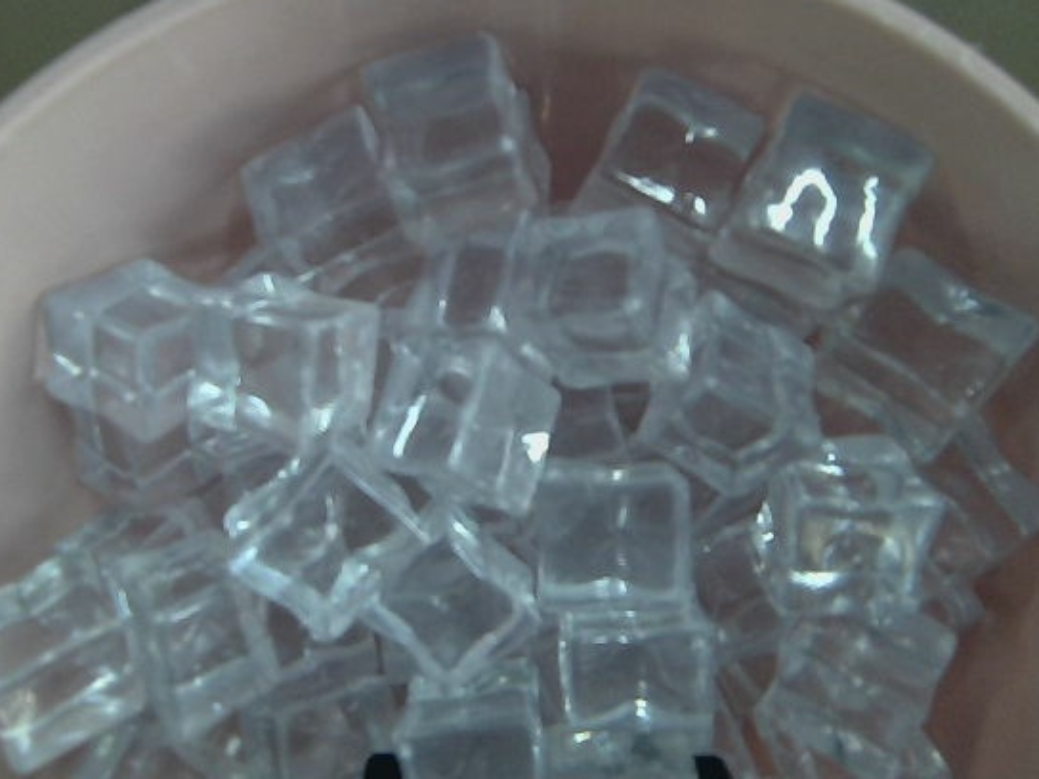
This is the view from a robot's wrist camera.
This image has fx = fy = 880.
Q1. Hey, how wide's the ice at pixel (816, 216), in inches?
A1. 0.9 in.

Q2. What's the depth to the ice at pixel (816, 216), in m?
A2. 0.129 m.

